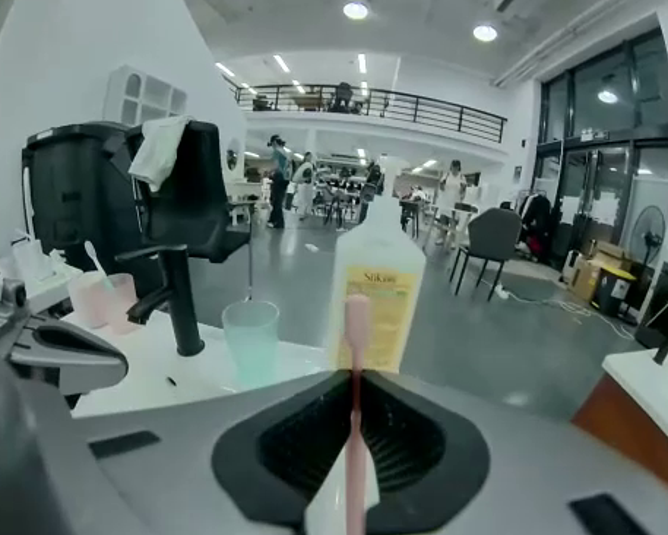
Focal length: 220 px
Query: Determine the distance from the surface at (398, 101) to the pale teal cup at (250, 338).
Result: 6.47 meters
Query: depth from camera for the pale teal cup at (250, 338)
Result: 0.27 meters
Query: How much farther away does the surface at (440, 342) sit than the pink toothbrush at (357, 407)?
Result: 1.15 meters
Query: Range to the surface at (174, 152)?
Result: 0.68 meters
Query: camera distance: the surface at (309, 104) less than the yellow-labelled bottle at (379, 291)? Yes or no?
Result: no
